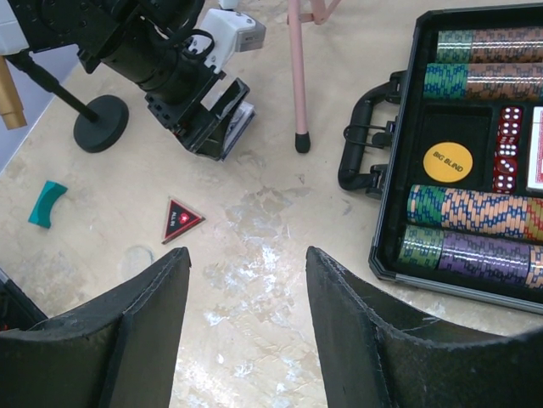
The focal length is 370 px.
The estimated depth of the spot at pixel (254, 67) from the camera is 56.5 cm.
distance from the spot at pixel (448, 124) to the spot at pixel (534, 226) is roughly 14.8 cm
The straight-line distance between the spot at pixel (52, 270) and the spot at pixel (100, 354) is 58.5 cm.
From the lens, the spot at pixel (448, 124) is about 43.1 cm away.
The photo places the spot at pixel (167, 342) at a depth of 10.9 cm.
